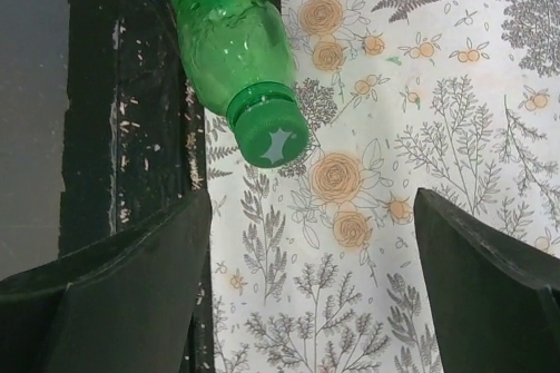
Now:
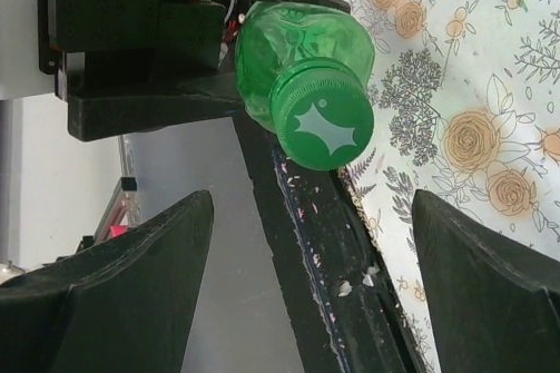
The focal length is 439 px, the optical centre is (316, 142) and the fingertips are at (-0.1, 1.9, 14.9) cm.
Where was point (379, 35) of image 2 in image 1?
[294, 50]
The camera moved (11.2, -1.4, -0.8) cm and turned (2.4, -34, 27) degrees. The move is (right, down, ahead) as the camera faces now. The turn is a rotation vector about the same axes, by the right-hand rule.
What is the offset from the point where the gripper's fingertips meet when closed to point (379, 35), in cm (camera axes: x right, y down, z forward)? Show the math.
Match in image 1: (294, 50)
Lens distortion: small
Corrected for the turn = (294, 50) rotated by (-2.4, 34, -27) degrees = (524, 14)
Parallax in x = 524 − 379 = 145 px
Pixels from centre = 524 − 316 = 208 px
Depth = (focal length × move right − pixels from centre × move ahead) ÷ parallax = (439 × 11.2 − 208 × (-0.8)) ÷ 145 = (4916.8 − (-166.4)) ÷ 145 = 5083.2 ÷ 145 = 35.1 cm
Right of the camera = (x − centre x) × depth ÷ focal length = (379 − 316) × 35.1 ÷ 439 = 5.0 cm
Down from the camera = (y − centre y) × depth ÷ focal length = (35 − 142) × 35.1 ÷ 439 = -8.6 cm
From the fingertips = (right, down, depth) − fingertips = (5.0, -8.6, 35.1) − (-0.1, 1.9, 14.9) = (5.1, -10.5, 20.2) cm
Between the fingers? no
